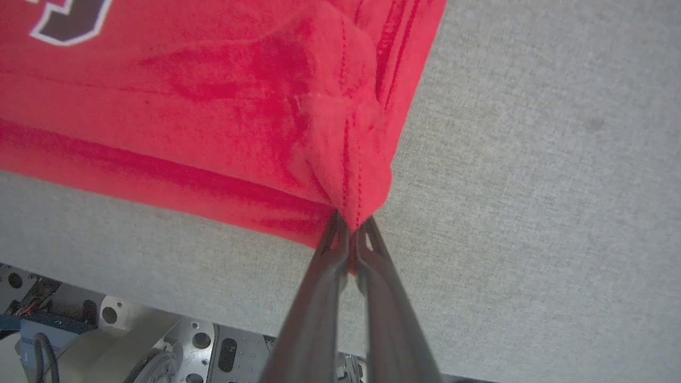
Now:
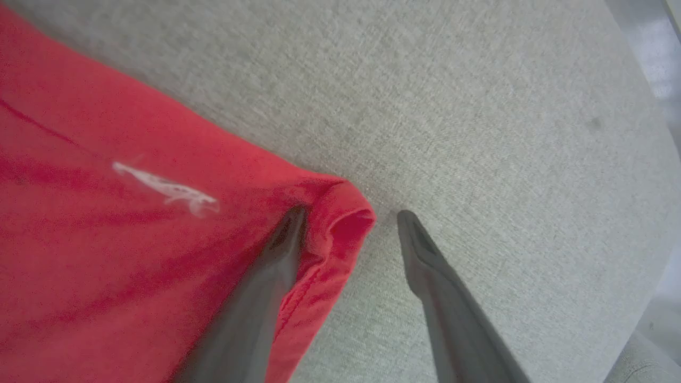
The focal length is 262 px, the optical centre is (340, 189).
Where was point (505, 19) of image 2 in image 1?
out of view
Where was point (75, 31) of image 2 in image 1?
out of view
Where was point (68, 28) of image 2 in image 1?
out of view
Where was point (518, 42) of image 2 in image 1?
out of view
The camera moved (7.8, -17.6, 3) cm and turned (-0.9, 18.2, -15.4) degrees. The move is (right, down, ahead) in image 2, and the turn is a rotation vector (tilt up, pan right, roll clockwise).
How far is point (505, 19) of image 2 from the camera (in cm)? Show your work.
Match in image 1: out of view, so can't triangulate
Estimated depth ≈ 11.1 cm
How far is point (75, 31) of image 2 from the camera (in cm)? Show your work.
Match in image 1: out of view, so can't triangulate
Estimated depth ≈ 6.4 cm
